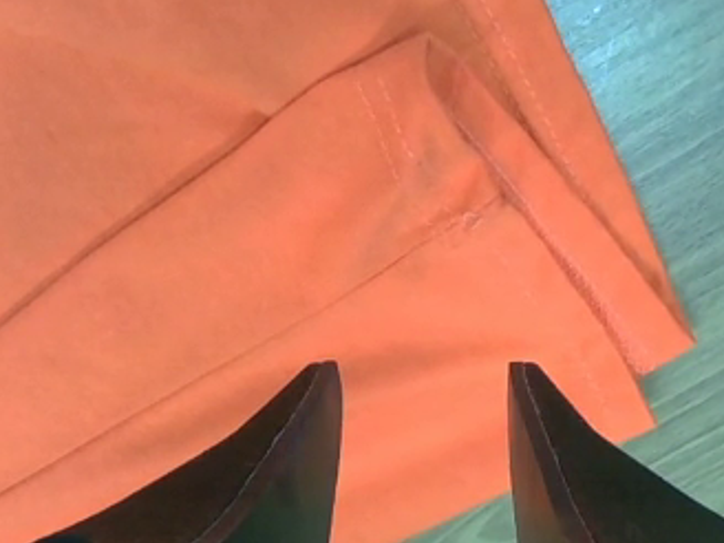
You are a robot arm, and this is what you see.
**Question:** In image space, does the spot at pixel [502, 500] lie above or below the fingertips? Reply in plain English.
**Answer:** In the picture, the spot at pixel [502, 500] is below the fingertips.

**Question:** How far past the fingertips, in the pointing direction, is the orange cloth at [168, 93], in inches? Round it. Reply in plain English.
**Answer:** In the pointing direction, the distance still to close between the jaws and the orange cloth at [168, 93] is 3in.

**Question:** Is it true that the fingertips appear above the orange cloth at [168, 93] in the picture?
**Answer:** No.

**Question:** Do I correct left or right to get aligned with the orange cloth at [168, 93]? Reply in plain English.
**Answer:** Relative to the gripper, the orange cloth at [168, 93] is on the left.

